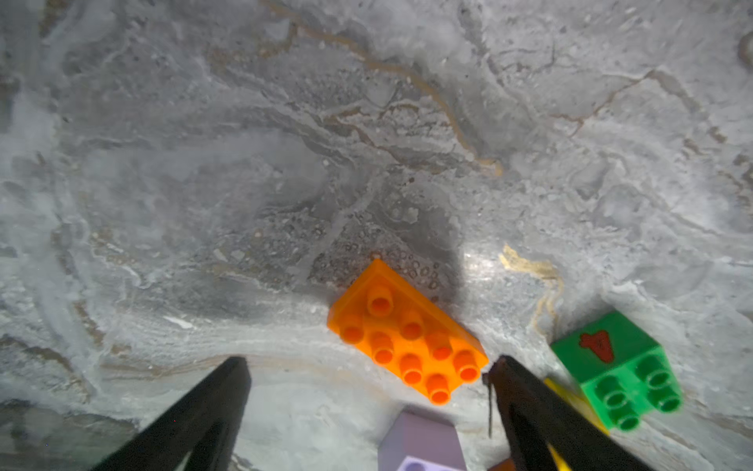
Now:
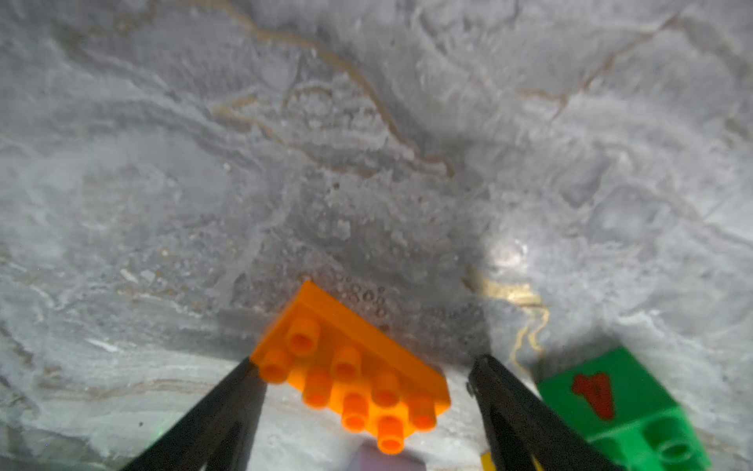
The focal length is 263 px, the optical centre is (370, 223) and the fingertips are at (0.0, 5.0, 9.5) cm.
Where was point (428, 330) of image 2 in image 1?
[469, 300]
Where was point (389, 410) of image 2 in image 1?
[441, 364]
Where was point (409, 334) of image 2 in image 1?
[454, 304]
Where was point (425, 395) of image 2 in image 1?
[469, 352]
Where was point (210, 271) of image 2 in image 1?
[294, 250]
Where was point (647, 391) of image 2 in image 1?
[636, 339]
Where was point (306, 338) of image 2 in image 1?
[385, 300]
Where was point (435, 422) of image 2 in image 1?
[477, 375]
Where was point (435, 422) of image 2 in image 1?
[477, 374]
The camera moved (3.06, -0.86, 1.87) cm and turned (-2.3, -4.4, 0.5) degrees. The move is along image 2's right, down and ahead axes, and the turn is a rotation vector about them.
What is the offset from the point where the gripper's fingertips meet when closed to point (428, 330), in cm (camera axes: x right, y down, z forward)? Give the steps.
Same point in image 1: (469, 300)
Lens distortion: small
Corrected for the turn = (469, 300) rotated by (2.3, 4.4, -0.5) degrees = (492, 290)
Shift in x = 492 - 428 = 64 px
Pixels from centre = 492 - 370 = 122 px
Depth = (focal length × move right - pixels from centre × move ahead) / shift = (263 × 3.06 - 122 × 1.87) / 64 = (804.78 - 228.14) / 64 = 576.64 / 64 = 9.0 cm
Right of the camera ≈ 2.0 cm
Down from the camera ≈ 3.4 cm
From the fingertips = (right, down, depth) - fingertips = (2.0, 3.4, 9.0) - (0.0, 5.0, 9.5) = (2.0, -1.6, -0.5) cm
Between the fingers? maybe
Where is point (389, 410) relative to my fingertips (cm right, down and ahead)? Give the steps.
Same point in image 1: (441, 364)
Lens distortion: small
Corrected for the turn = (441, 364) rotated by (2.3, 4.4, -0.5) degrees = (463, 353)
Shift in x = 463 - 389 = 74 px
Pixels from centre = 463 - 370 = 93 px
Depth = (focal length × move right - pixels from centre × move ahead) / shift = (263 × 3.06 - 93 × 1.87) / 74 = (804.78 - 173.91) / 74 = 630.87 / 74 = 8.5 cm
Right of the camera ≈ 0.6 cm
Down from the camera ≈ 5.7 cm
From the fingertips = (right, down, depth) - fingertips = (0.6, 5.7, 8.5) - (0.0, 5.0, 9.5) = (0.6, 0.7, -1.0) cm
Between the fingers? yes
